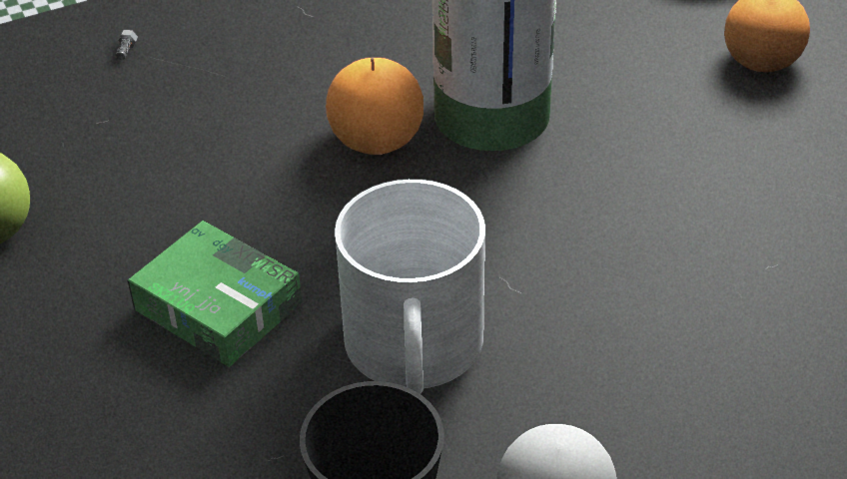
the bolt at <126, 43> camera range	114.7 centimeters
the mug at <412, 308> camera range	82.6 centimeters
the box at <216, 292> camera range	91.5 centimeters
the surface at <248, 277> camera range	92.4 centimeters
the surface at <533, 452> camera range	77.4 centimeters
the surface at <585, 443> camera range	77.8 centimeters
